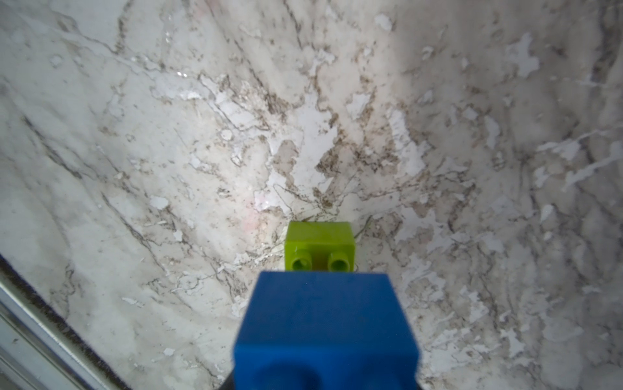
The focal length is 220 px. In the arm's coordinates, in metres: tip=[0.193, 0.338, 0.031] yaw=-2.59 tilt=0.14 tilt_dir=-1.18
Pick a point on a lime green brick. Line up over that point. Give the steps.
Lime green brick: at (320, 241)
Going straight down, the gripper lands at: (313, 272)
Offset right in the picture ~ 0.002 m
Offset up in the picture ~ 0.030 m
Picture right, in the arm's axes = (cos(yaw), sin(yaw)) = (cos(-2.59), sin(-2.59)) = (-0.852, -0.524)
Picture up, in the arm's axes = (-sin(yaw), cos(yaw)) = (0.524, -0.852)
Move = offset right * picture right + offset up * picture up = 0.002 * (-0.852, -0.524) + 0.030 * (0.524, -0.852) = (0.014, -0.027) m
Goal = tip + move = (0.193, 0.338) + (0.014, -0.027) = (0.207, 0.311) m
Distance to move = sqrt(0.014**2 + (-0.027)**2) = 0.030 m
Lined up to begin with (within 0.02 m)? 0.030 >= 0.02, so no
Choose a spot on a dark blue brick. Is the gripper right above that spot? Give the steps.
Dark blue brick: at (325, 331)
Going straight down, the gripper lands at: (313, 272)
Offset right in the picture ~ 0.003 m
Offset up in the picture ~ 0.029 m, ignoring height (the point only appears below the landing spot because of the viewpoint)
Picture right, in the arm's axes = (cos(yaw), sin(yaw)) = (cos(-2.59), sin(-2.59)) = (-0.852, -0.524)
Picture up, in the arm's axes = (-sin(yaw), cos(yaw)) = (0.524, -0.852)
Move = offset right * picture right + offset up * picture up = 0.003 * (-0.852, -0.524) + 0.029 * (0.524, -0.852) = (0.013, -0.026) m
Goal = tip + move = (0.193, 0.338) + (0.013, -0.026) = (0.206, 0.312) m
Distance to move = sqrt(0.013**2 + (-0.026)**2) = 0.029 m
Lined up (within 0.02 m)? 0.029 >= 0.02, so no
